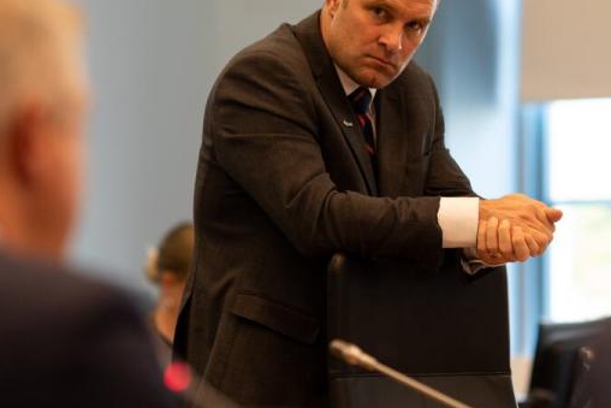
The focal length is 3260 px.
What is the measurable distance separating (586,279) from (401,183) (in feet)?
23.2

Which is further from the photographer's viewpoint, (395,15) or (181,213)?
(181,213)

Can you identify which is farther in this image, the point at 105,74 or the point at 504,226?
the point at 105,74

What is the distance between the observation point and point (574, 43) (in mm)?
12953

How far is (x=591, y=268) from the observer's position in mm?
13389

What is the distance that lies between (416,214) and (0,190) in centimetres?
329

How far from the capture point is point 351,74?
6.35m

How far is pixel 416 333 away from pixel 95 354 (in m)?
3.71

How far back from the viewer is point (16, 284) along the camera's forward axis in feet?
7.45

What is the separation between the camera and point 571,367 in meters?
10.7

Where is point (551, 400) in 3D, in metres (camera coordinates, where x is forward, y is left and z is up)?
(10.55, -0.80, -0.64)

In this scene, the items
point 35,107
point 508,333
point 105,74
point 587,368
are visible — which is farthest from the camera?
point 105,74

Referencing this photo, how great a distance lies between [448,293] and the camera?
6087 millimetres

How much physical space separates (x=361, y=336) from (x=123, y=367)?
11.3ft

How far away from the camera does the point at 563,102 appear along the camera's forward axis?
43.9 ft

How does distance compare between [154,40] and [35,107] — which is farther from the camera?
[154,40]

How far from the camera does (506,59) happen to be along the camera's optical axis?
13.4 metres

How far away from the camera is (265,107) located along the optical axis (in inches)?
239

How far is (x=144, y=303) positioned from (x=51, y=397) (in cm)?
26

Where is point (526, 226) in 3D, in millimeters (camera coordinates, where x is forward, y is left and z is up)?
(5984, -406, -42)

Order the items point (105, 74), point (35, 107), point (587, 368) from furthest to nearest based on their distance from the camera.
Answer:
point (105, 74), point (587, 368), point (35, 107)

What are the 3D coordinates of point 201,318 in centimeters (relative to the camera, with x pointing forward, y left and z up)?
(606, 19, -21)

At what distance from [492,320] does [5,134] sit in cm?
375
